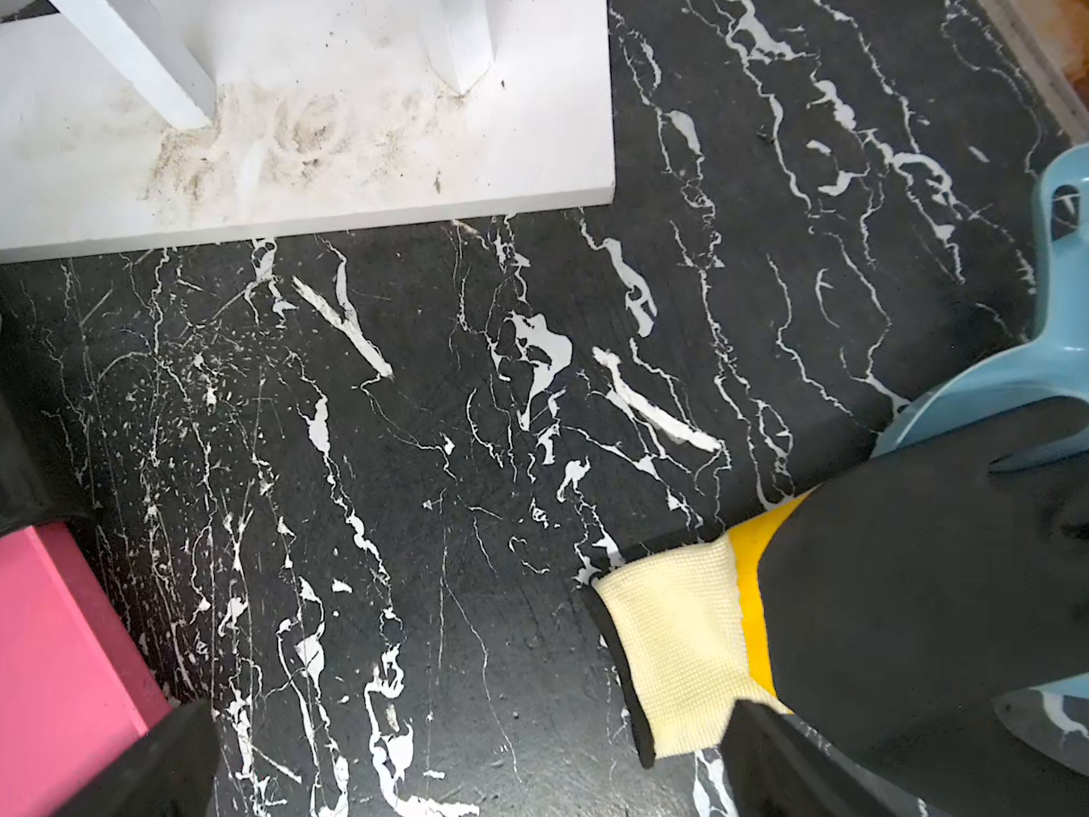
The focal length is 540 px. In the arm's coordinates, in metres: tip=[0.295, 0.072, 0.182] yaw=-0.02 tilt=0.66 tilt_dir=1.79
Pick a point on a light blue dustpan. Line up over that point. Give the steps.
Light blue dustpan: at (1085, 357)
Going straight down, the gripper lands at: (539, 602)
Error right in the picture: about 0.221 m
Error up in the picture: about 0.097 m
Picture right, in the arm's axes = (cos(yaw), sin(yaw)) = (cos(-0.02), sin(-0.02)) = (1.000, -0.020)
Picture up, in the arm's axes = (-sin(yaw), cos(yaw)) = (0.020, 1.000)
Move = error right * picture right + error up * picture up = 0.221 * (1.000, -0.020) + 0.097 * (0.020, 1.000) = (0.223, 0.093) m
Target = tip + move = (0.295, 0.072) + (0.223, 0.093) = (0.518, 0.165) m
Distance to move = sqrt(0.223^2 + 0.093^2) = 0.242 m
Already lined up (within 0.02 m)? 0.242 >= 0.02, so no
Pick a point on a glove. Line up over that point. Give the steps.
Glove: at (944, 583)
Going straight down, the gripper lands at: (539, 602)
Error right in the picture: about 0.158 m
Error up in the picture: about 0.015 m
Picture right, in the arm's axes = (cos(yaw), sin(yaw)) = (cos(-0.02), sin(-0.02)) = (1.000, -0.020)
Picture up, in the arm's axes = (-sin(yaw), cos(yaw)) = (0.020, 1.000)
Move = error right * picture right + error up * picture up = 0.158 * (1.000, -0.020) + 0.015 * (0.020, 1.000) = (0.158, 0.012) m
Target = tip + move = (0.295, 0.072) + (0.158, 0.012) = (0.453, 0.084) m
Distance to move = sqrt(0.158^2 + 0.012^2) = 0.158 m
Already lined up (within 0.02 m)? 0.158 >= 0.02, so no
